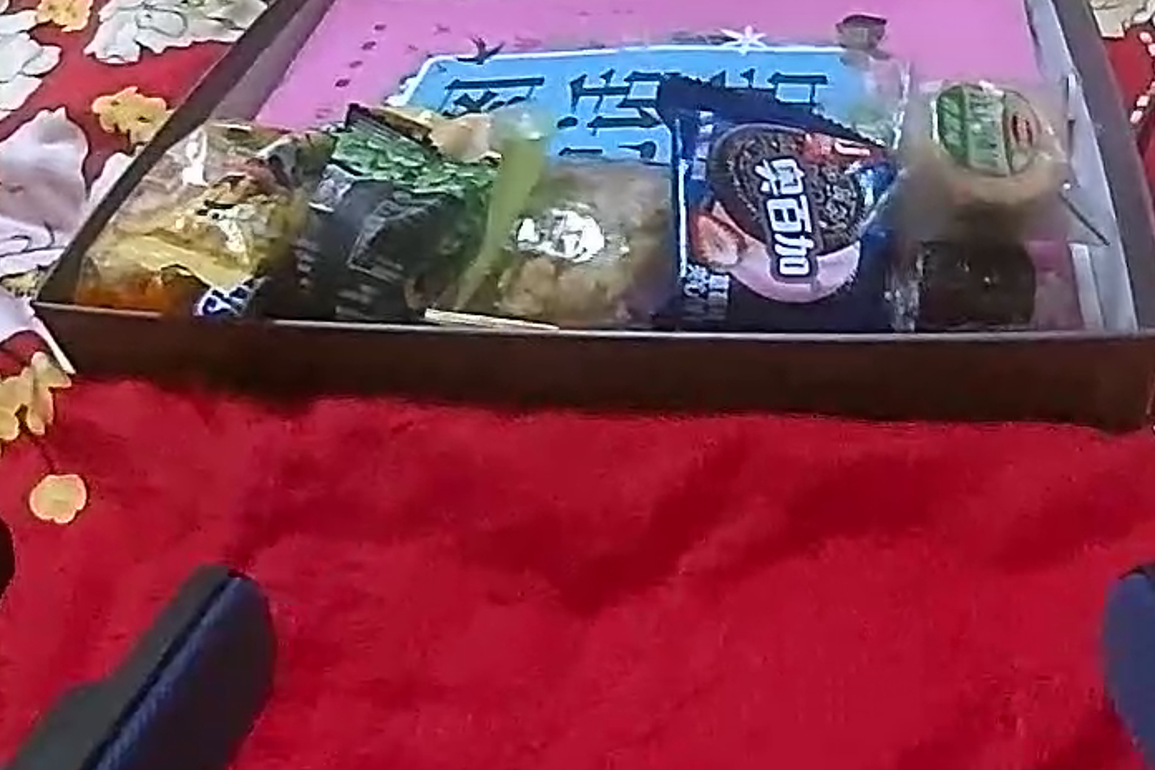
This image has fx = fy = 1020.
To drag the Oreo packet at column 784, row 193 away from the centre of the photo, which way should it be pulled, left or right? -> right
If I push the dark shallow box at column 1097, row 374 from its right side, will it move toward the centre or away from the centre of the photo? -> toward the centre
